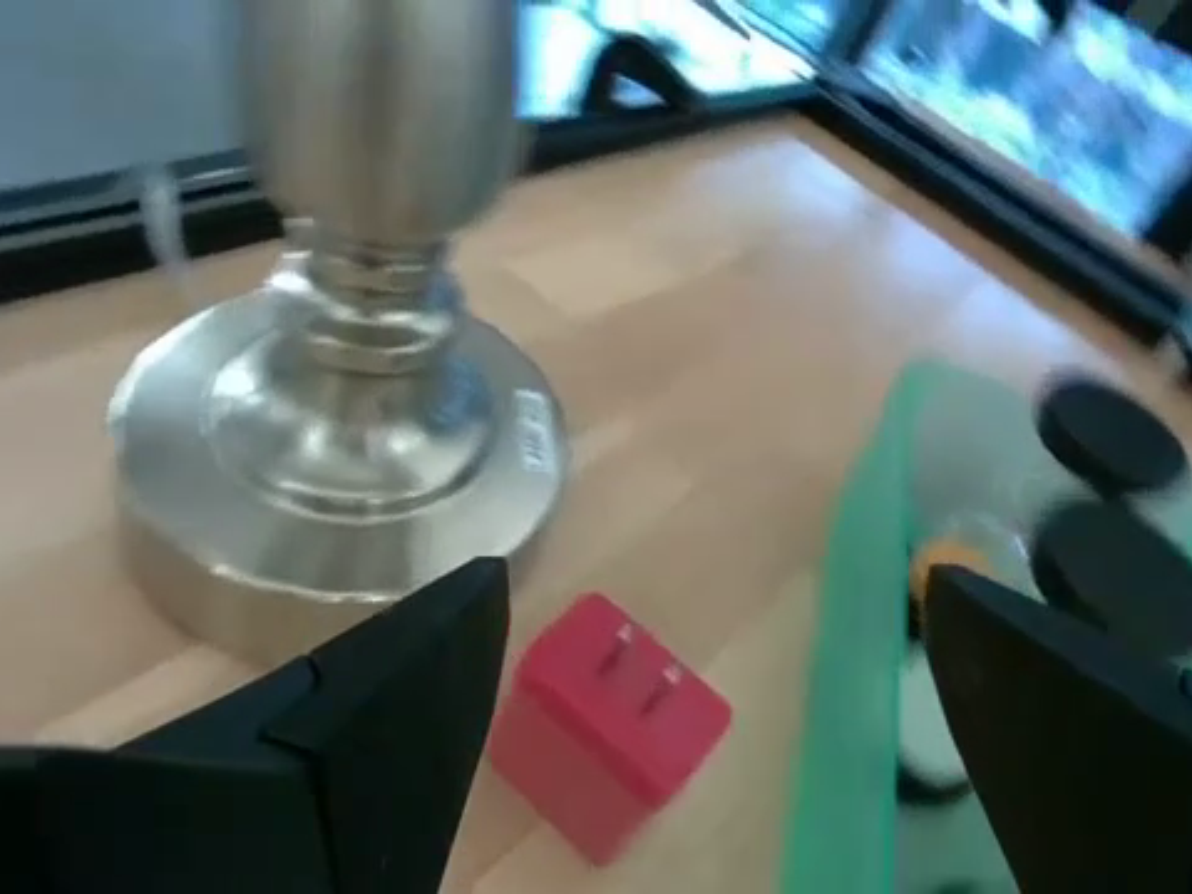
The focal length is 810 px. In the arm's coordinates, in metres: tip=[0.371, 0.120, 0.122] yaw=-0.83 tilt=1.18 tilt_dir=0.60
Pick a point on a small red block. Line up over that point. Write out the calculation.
Small red block: pixel (609, 723)
Going straight down, the gripper lands: below the image
Error right in the image ≈ 0.008 m
Error up in the image ≈ 0.019 m
Image right, in the arm's axes = (cos(yaw), sin(yaw)) = (cos(-0.83), sin(-0.83)) = (0.675, -0.738)
Image up, in the arm's axes = (-sin(yaw), cos(yaw)) = (0.738, 0.675)
Move = error right · image right + error up · image up = 0.008 · (0.675, -0.738) + 0.019 · (0.738, 0.675) = (0.019, 0.007) m
New position = tip + move = (0.371, 0.120) + (0.019, 0.007) = (0.390, 0.127) m
Distance to move = √(0.019² + 0.007²) = 0.02025 m
Already lined up (within 0.02 m)? 0.02025 ≥ 0.02, so no
